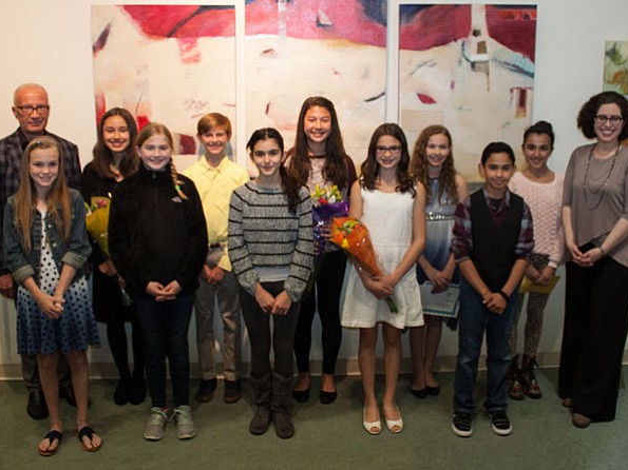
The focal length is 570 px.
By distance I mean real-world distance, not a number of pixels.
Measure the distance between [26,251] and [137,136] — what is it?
29.6 inches

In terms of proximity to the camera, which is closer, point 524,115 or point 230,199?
point 230,199

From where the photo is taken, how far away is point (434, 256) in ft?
10.3

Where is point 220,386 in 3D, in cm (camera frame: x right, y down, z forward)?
(-58, 94, 355)

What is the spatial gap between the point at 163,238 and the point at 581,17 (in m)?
2.88

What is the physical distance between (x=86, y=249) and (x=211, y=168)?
2.65 feet

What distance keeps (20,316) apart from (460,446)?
2.20 meters

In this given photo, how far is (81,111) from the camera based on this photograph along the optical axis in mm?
3485

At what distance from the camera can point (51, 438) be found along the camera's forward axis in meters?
2.79

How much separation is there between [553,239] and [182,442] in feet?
7.36

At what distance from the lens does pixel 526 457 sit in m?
2.72

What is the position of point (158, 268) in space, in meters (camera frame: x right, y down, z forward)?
(-0.75, 0.16, 2.76)

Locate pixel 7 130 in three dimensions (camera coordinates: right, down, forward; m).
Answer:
(-1.87, -0.64, 3.50)

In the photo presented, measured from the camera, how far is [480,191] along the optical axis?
2853mm

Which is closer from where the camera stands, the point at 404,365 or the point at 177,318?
the point at 177,318

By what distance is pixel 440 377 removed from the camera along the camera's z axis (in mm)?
3665

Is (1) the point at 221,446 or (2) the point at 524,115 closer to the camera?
(1) the point at 221,446

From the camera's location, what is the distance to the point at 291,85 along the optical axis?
11.5 ft

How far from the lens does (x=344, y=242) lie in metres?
2.72

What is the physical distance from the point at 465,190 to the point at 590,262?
0.73m

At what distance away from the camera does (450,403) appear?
3282mm
